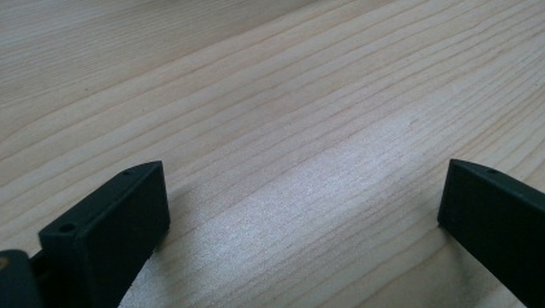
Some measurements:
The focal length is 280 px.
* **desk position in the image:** x=271, y=96
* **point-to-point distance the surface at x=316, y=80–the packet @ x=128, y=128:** packet not found
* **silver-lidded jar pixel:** no silver-lidded jar in this image
